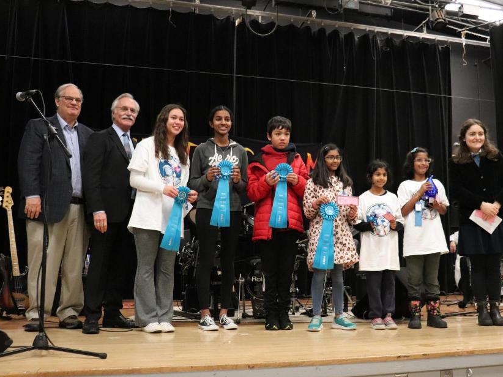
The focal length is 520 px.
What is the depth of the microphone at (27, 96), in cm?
241.7
